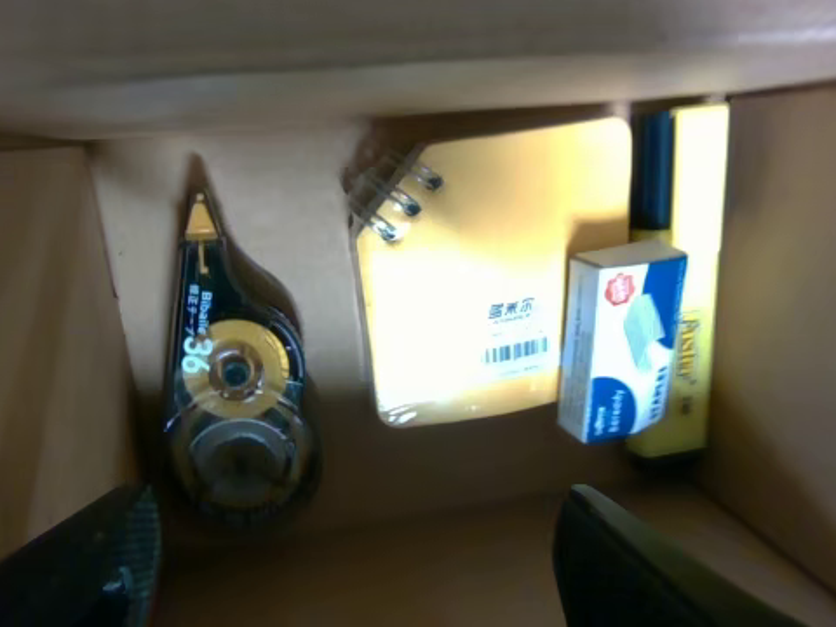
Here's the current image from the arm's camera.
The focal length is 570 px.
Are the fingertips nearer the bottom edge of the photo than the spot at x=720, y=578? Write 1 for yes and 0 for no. 0
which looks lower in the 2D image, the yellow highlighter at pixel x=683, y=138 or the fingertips the fingertips
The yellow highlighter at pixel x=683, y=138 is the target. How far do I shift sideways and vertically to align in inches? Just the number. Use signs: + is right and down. 3.5, -1.9
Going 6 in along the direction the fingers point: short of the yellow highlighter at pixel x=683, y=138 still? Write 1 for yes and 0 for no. 0
